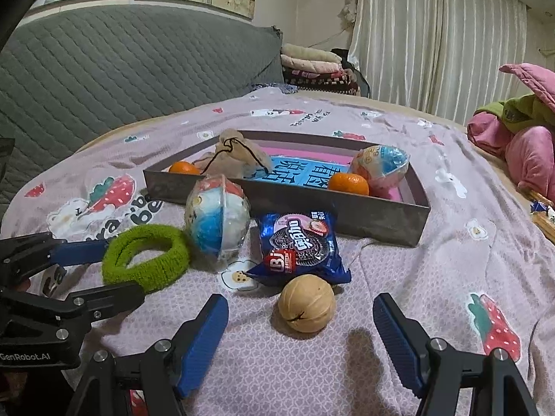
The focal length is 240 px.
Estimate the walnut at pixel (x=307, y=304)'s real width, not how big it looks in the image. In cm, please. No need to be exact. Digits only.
3

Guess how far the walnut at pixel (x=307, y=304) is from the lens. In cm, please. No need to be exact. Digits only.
12

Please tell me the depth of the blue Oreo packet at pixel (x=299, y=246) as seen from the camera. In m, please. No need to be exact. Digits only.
0.15

